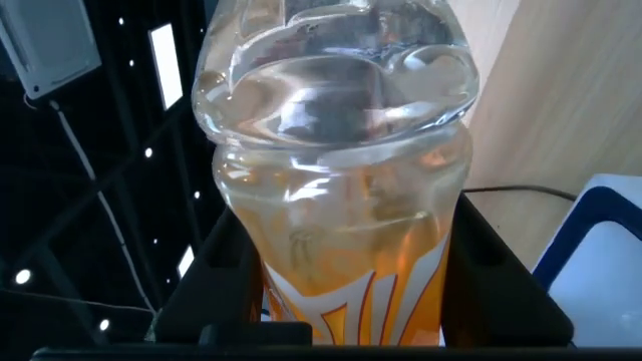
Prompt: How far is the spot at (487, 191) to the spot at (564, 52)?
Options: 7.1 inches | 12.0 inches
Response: 7.1 inches

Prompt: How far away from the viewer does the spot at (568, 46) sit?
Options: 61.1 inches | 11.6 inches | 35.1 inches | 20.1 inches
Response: 11.6 inches

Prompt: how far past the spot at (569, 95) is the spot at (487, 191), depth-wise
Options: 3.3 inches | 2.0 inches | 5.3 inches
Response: 5.3 inches

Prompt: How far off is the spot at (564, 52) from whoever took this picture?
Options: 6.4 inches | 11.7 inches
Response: 11.7 inches

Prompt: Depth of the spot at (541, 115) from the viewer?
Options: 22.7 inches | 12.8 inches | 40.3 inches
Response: 12.8 inches

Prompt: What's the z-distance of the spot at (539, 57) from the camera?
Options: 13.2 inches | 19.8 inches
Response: 13.2 inches

